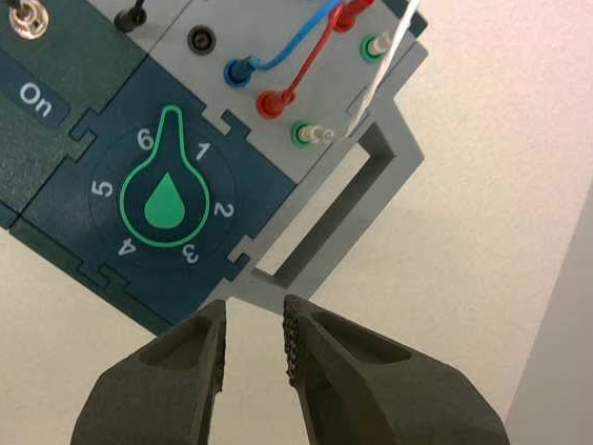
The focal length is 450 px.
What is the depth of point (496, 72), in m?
0.336
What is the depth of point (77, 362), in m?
0.324
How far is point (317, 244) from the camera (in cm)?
25.3
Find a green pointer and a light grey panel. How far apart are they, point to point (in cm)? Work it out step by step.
Green pointer: at (165, 199), depth ~ 20.6 cm
Light grey panel: at (260, 40), depth ~ 22.0 cm
Gap in the image plane ~ 9.1 cm
Depth gap = 22.0 - 20.6 = 1.4 cm
Total distance = sqrt(gap in the image plane**2 + depth gap**2) = sqrt(9.1**2 + 1.4**2) = 9.2 cm
